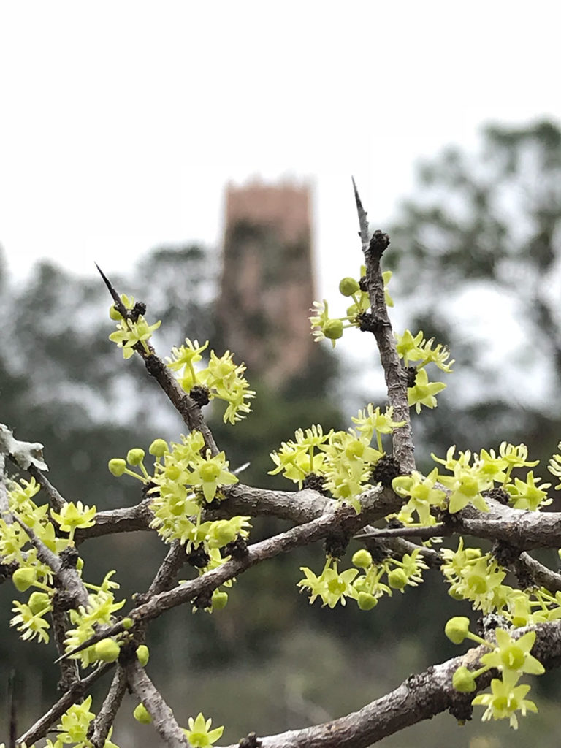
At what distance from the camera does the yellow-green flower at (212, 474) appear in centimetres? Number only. 18.4
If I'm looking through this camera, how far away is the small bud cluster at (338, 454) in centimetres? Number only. 18.4
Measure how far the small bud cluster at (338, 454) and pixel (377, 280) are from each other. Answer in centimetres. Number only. 3.1
